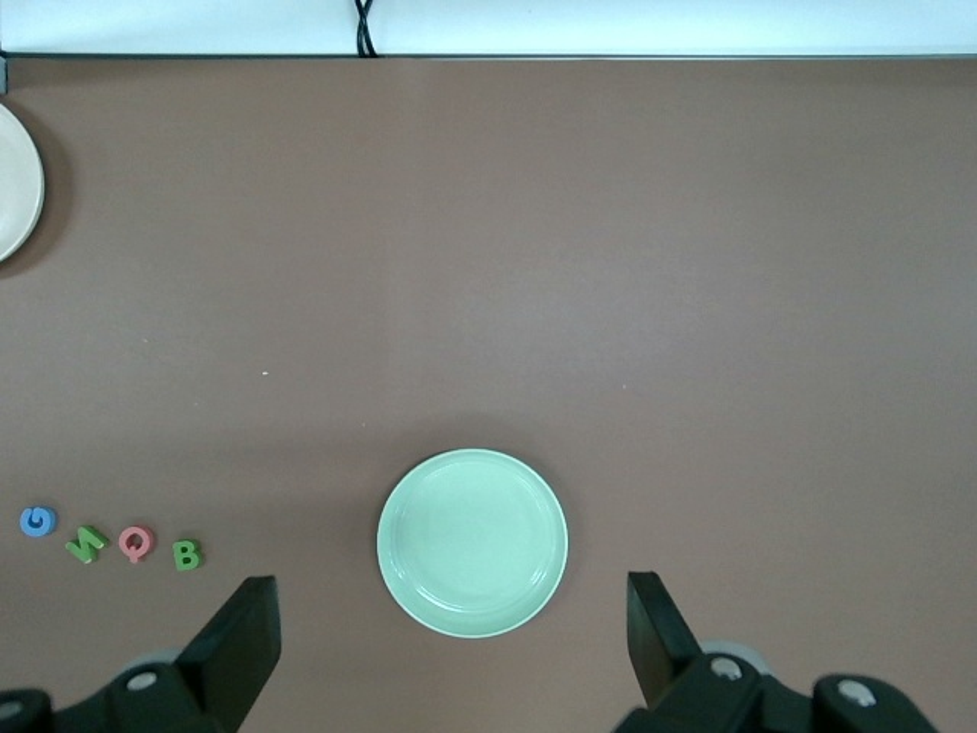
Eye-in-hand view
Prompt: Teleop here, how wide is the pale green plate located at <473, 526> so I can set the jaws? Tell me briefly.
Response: I'd put it at 198 millimeters.

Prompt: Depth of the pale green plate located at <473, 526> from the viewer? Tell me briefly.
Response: The pale green plate located at <473, 526> sits about 633 millimeters away.

